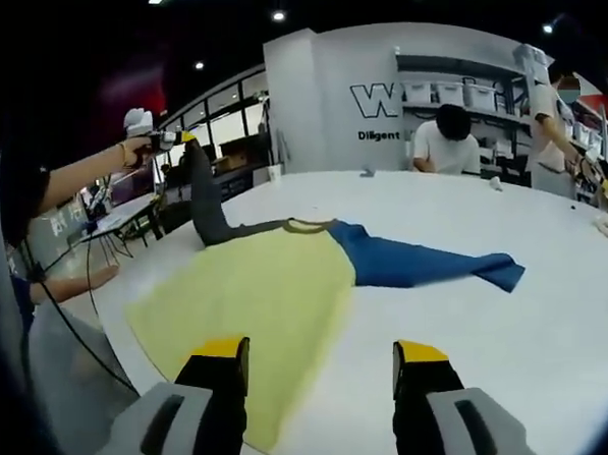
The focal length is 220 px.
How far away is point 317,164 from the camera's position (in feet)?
8.876

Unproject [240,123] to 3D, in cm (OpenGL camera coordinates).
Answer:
(-121.6, 200.5, -368.2)

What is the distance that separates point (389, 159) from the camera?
8.140 feet

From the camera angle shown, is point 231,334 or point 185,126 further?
point 185,126

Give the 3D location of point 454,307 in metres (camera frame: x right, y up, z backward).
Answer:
(0.192, -0.100, -0.213)

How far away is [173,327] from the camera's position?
0.256m

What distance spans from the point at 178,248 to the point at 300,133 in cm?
244.7

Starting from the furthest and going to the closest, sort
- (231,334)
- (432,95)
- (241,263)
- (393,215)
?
(432,95) → (393,215) → (241,263) → (231,334)

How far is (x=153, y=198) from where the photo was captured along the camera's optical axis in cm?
67.6

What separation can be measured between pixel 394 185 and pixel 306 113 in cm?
215.9

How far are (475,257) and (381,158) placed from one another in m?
2.510

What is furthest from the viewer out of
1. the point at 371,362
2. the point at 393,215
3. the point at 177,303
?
the point at 393,215

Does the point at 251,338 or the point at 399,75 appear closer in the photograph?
the point at 251,338

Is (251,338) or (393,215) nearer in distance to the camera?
(251,338)

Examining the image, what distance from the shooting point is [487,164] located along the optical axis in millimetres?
1455

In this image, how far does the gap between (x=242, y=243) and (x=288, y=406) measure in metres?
0.367

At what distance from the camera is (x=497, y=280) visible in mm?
224

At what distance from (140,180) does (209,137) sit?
4102 millimetres

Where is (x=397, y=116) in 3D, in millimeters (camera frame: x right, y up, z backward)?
(1114, 1382, -2210)

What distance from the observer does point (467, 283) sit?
0.799 feet

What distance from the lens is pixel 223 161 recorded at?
7.580 ft

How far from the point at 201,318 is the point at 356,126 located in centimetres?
275.6

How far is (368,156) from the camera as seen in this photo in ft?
8.504
